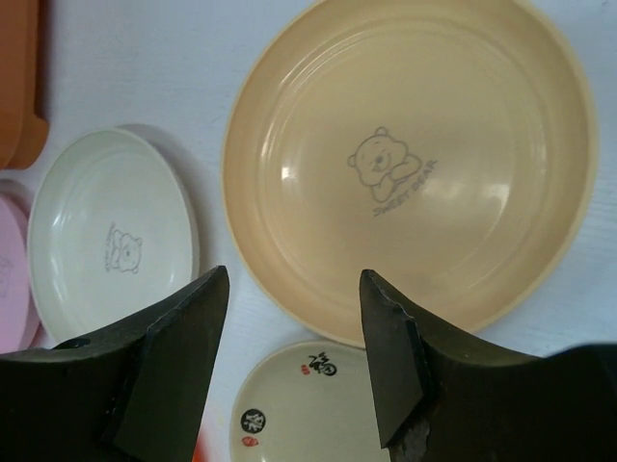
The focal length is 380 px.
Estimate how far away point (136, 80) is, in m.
0.315
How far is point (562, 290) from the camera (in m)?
0.184
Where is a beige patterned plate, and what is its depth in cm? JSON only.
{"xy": [308, 414], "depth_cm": 24.1}
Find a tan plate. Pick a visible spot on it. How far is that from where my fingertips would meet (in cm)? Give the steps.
Where the fingertips would meet: at (292, 278), depth ≈ 14.9 cm
Tan plate: at (415, 164), depth ≈ 21.1 cm
Ahead = object depth − fingertip depth = 21.1 − 14.9 = 6.2 cm
Right of the fingertips ≈ 6.6 cm
Down from the fingertips ≈ -5.7 cm
Total distance = √(ahead² + right² + down²) = √(6.2² + 6.6² + (-5.7)²) = 10.7 cm
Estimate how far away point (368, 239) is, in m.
0.224
